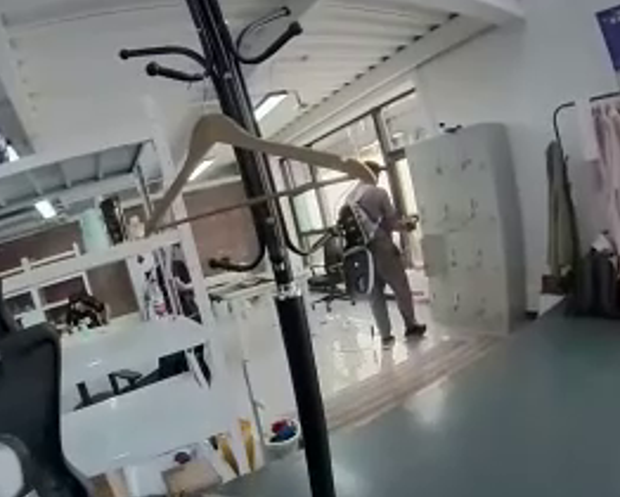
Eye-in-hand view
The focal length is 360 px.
straight-line distance pixel (13, 29) to pixel (178, 62) (m) ... 1.44
pixel (491, 280) depth (from camera) (m) ... 3.41
line length pixel (29, 79) to pixel (486, 214) (m) ... 3.81
